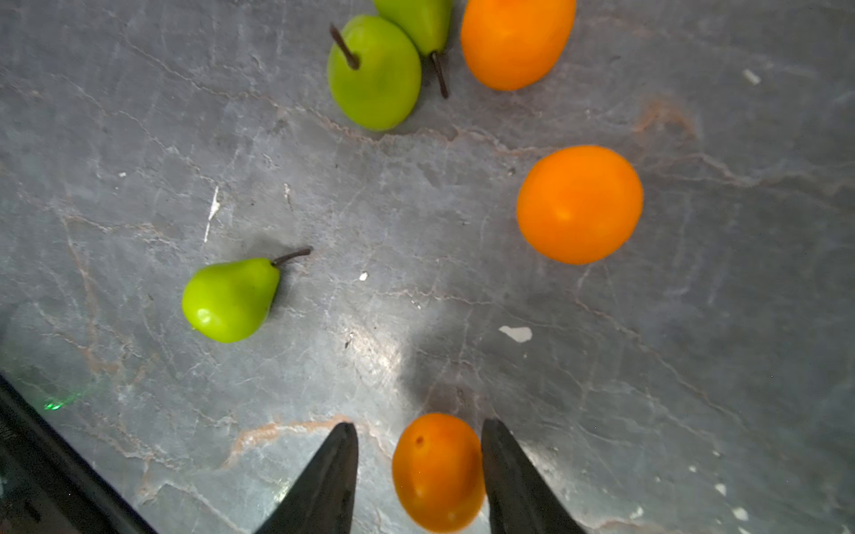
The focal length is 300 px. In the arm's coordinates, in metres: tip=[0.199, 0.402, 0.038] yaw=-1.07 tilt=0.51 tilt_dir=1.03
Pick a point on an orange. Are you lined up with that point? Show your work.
Orange: pixel (437, 472)
Spot straight below the gripper: (414, 436)
Gap right in the image ≈ 0.008 m
Gap up in the image ≈ -0.008 m
Image right, in the arm's axes = (cos(yaw), sin(yaw)) = (cos(-1.07), sin(-1.07)) = (0.480, -0.877)
Image up, in the arm's axes = (-sin(yaw), cos(yaw)) = (0.877, 0.480)
Move = gap right · image right + gap up · image up = 0.008 · (0.480, -0.877) + (-0.008) · (0.877, 0.480) = (-0.003, -0.011) m
Target = tip + move = (0.199, 0.402) + (-0.003, -0.011) = (0.196, 0.391) m
Distance to move = √((-0.003)² + (-0.011)²) = 0.011 m
Lined up (within 0.02 m)? 0.011 < 0.02, so yes
